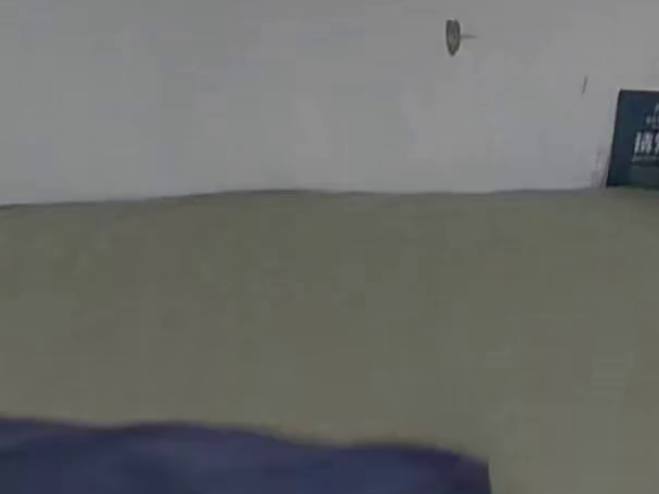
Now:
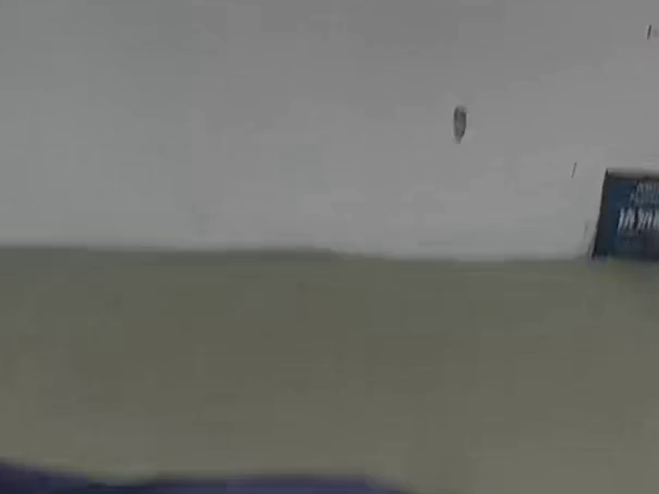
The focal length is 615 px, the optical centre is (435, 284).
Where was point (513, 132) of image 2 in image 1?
[513, 48]
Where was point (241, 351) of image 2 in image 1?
[206, 311]
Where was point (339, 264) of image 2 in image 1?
[320, 203]
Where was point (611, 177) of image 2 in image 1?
[625, 97]
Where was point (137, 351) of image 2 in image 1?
[88, 318]
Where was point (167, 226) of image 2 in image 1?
[128, 172]
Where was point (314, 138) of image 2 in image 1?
[287, 61]
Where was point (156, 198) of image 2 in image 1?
[114, 141]
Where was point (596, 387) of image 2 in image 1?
[626, 340]
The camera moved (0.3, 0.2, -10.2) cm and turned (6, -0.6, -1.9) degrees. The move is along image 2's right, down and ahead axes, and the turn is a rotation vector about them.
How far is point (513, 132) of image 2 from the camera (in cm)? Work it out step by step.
Match in image 1: (513, 48)
Lens distortion: too large to triangulate
Depth ≈ 87.0 cm
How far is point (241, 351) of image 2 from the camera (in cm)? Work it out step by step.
Match in image 1: (206, 311)
Lens distortion: too large to triangulate
Depth ≈ 63.3 cm
